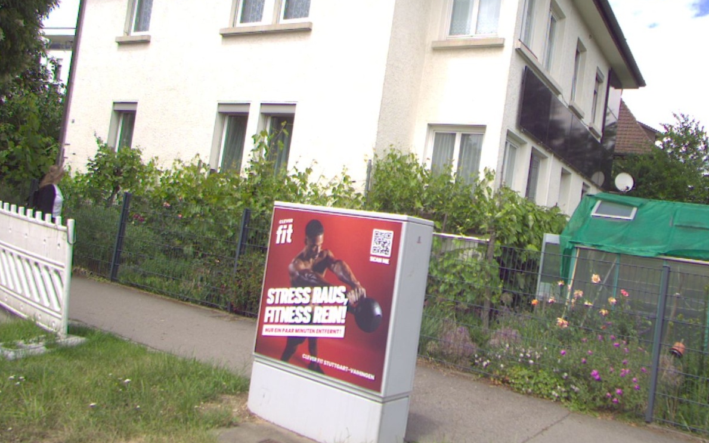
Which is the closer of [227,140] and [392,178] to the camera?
[392,178]

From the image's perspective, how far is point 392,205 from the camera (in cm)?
1026

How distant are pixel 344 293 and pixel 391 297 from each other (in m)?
0.34

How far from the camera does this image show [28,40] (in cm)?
975

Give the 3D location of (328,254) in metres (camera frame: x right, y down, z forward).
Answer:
(-0.16, 0.20, 3.75)

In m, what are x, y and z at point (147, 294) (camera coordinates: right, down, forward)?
(-2.85, 0.98, 8.50)

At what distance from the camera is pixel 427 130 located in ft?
37.6

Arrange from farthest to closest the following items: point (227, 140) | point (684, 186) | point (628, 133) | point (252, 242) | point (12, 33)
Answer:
point (628, 133) > point (684, 186) > point (227, 140) > point (12, 33) > point (252, 242)

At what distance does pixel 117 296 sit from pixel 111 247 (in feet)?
7.12

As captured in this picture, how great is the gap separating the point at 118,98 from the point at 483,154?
9.31 metres

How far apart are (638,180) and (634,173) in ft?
3.00

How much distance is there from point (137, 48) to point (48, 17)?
11.8 feet

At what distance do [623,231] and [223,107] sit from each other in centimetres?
846

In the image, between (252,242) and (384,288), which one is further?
(252,242)

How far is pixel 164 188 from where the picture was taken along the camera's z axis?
43.6ft

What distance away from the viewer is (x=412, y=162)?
11.5 m

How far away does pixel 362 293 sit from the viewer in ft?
11.6

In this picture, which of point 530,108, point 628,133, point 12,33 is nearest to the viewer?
point 12,33

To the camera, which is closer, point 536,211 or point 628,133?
point 536,211

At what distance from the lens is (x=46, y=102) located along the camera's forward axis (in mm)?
19124

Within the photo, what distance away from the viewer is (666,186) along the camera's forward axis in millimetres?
20123

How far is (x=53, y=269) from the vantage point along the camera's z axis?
5.33 m

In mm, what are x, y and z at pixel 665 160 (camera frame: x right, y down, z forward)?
(11286, -2137, 20401)
